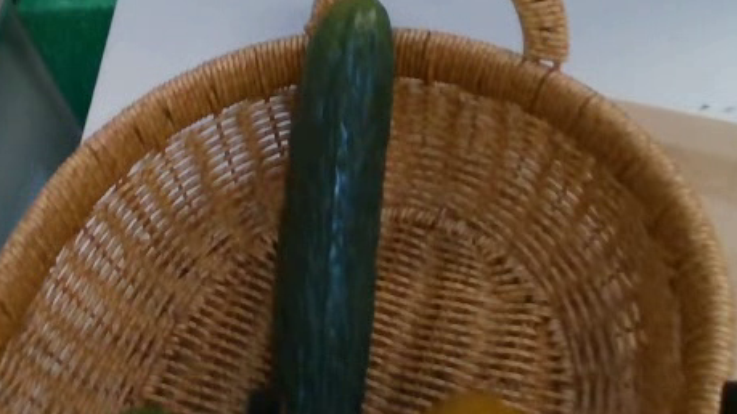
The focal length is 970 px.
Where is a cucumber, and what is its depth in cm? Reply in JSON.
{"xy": [342, 111], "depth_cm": 37.0}
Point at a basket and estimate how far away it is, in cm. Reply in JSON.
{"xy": [553, 271], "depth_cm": 40.5}
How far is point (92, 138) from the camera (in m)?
0.398
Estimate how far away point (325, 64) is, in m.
0.377
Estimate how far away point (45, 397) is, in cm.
39.2
